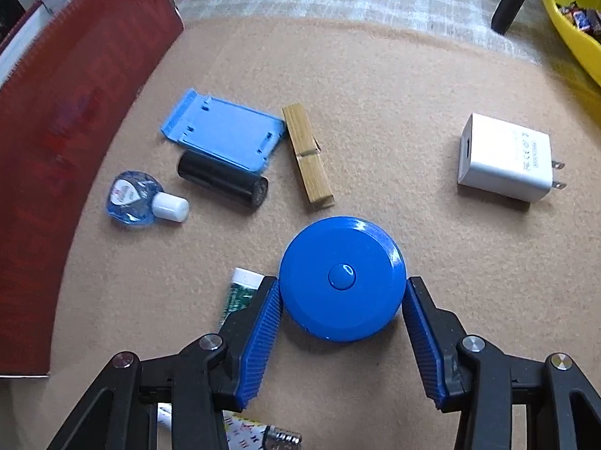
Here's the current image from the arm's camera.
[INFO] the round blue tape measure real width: 5.2 centimeters
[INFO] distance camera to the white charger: 13.1 centimeters
